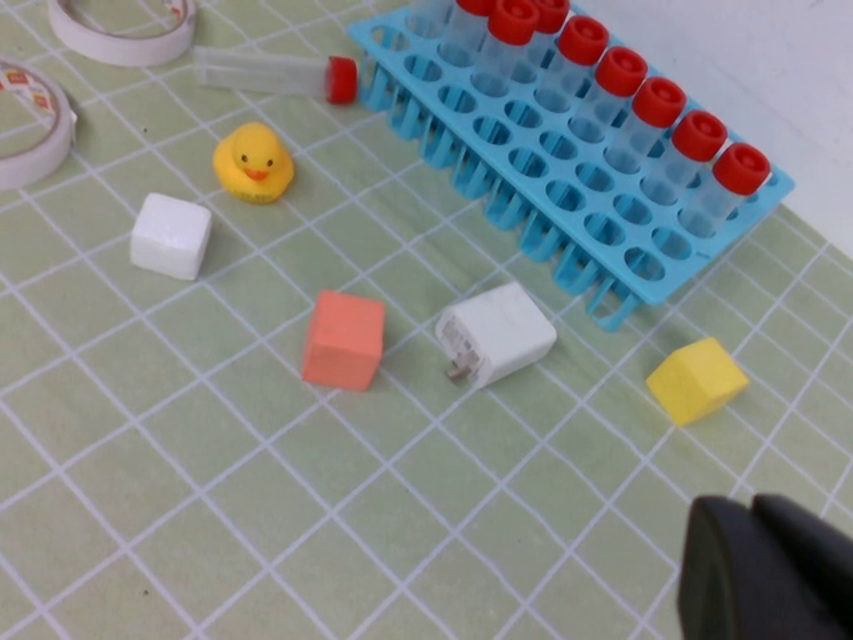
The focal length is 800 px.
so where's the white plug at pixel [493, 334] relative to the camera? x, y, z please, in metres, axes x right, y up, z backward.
(0.044, -0.002, -0.466)

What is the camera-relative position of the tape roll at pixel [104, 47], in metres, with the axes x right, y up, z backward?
(-0.205, 0.186, -0.534)

